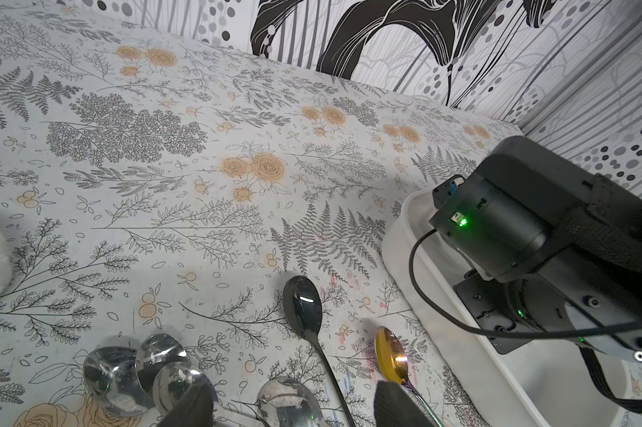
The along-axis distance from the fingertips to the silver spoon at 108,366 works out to 0.067 meters.
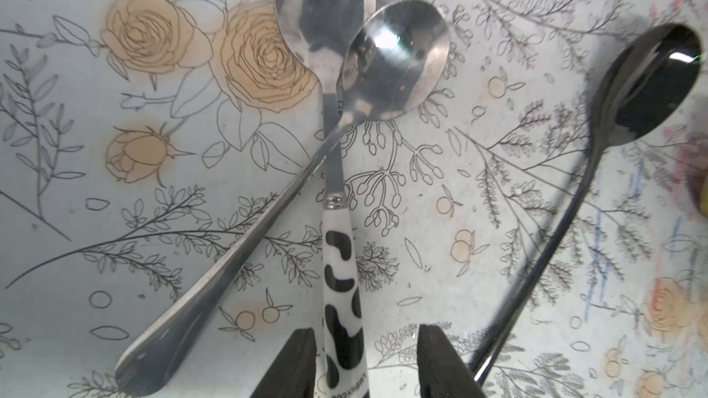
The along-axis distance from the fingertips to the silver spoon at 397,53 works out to 0.050 meters.
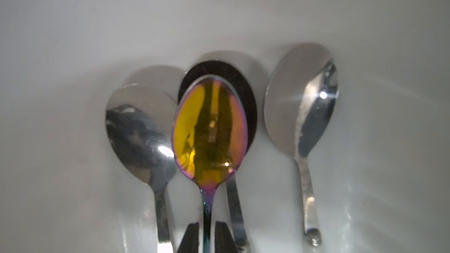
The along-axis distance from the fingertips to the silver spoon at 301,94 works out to 0.018 meters.
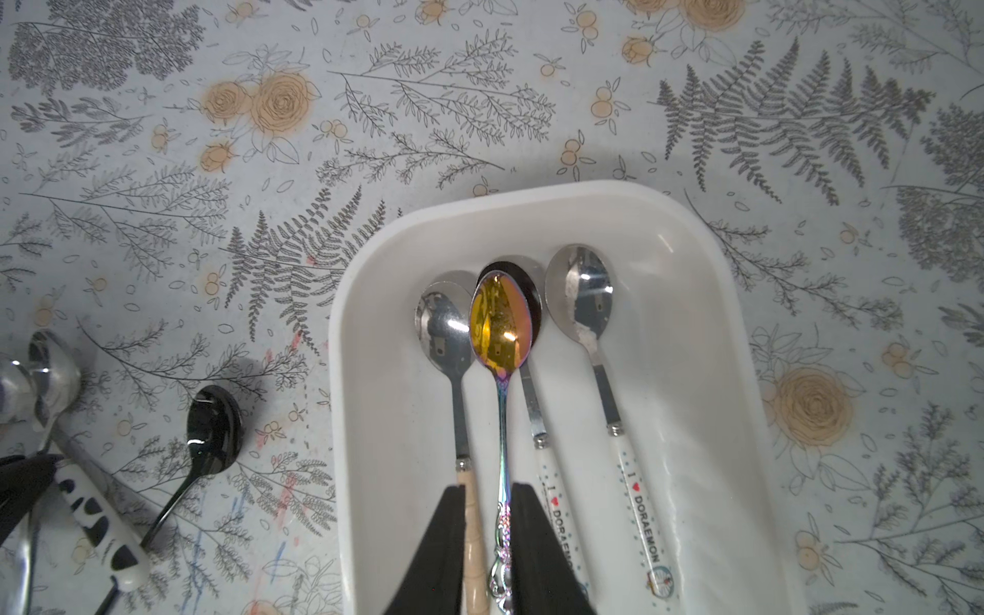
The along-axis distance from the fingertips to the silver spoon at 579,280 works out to 0.106 meters.
